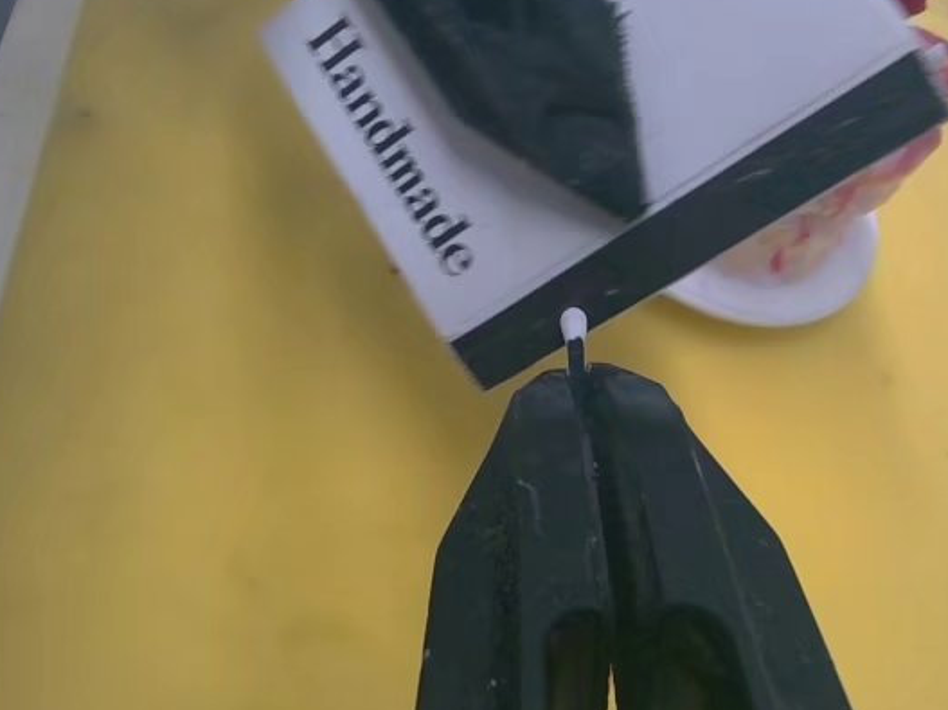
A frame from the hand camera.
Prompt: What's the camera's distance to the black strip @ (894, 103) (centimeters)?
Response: 9.1 centimeters

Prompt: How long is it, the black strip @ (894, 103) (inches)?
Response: 3.0 inches

